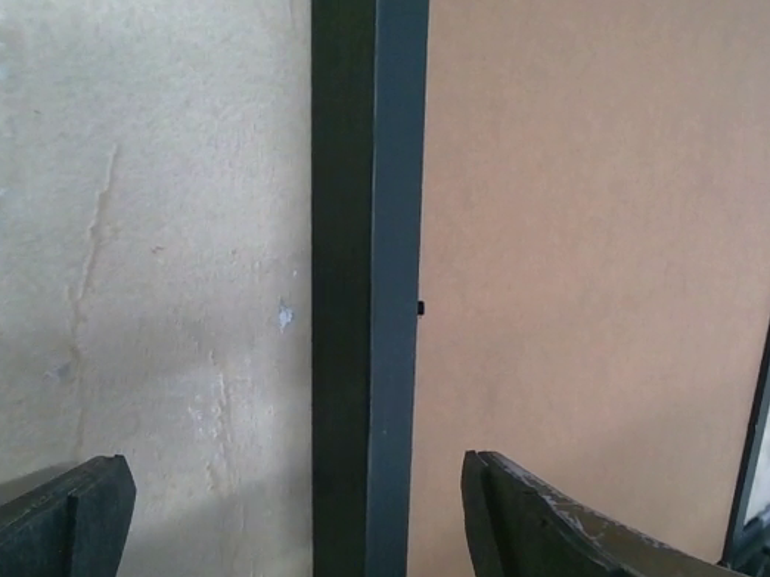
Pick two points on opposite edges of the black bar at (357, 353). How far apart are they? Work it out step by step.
Real span ≈ 3.0 cm
Endpoints: (312, 353), (413, 354)
Apparent span = √((413 - 312)² + (354 - 353)²) = 101 px
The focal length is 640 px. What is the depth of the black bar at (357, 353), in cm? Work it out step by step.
Distance = focal length · real span / apparent span = 640 · 3.0 / 101 = 19.0 cm
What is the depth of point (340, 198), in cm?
17.0
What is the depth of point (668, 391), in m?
0.316
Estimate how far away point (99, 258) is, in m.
0.148
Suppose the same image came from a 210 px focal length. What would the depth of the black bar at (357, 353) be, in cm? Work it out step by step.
Distance = focal length · real span / apparent span = 210 · 3.0 / 101 = 6.2 cm
